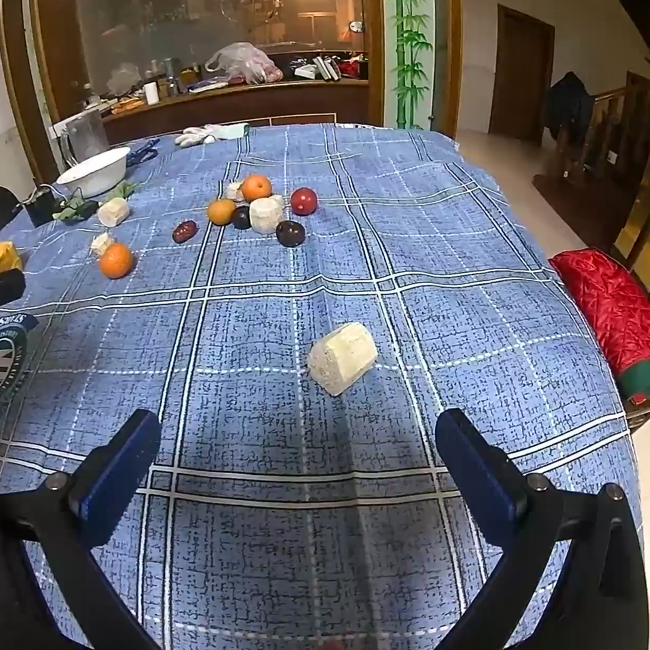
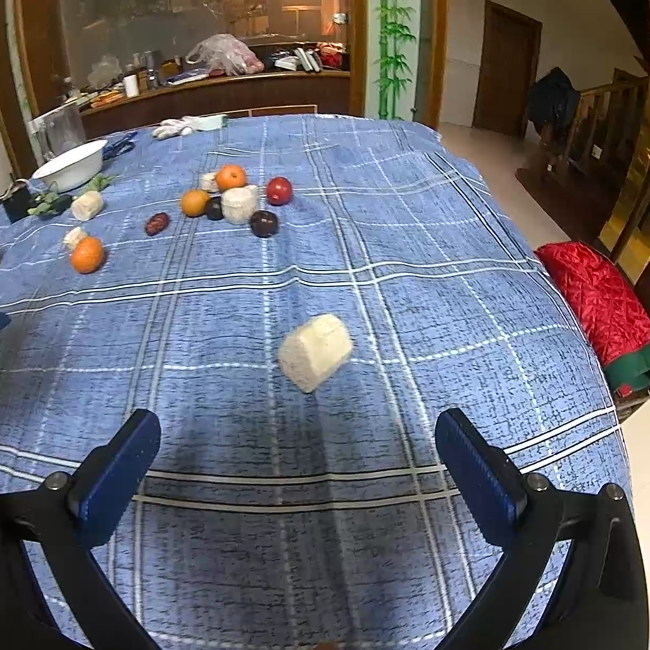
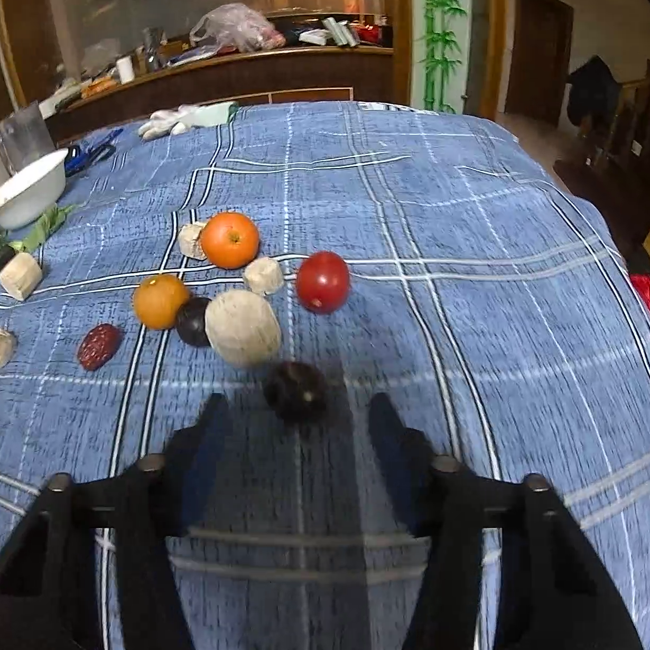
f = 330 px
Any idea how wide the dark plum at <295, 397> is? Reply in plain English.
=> It measures about 1.0 inches.
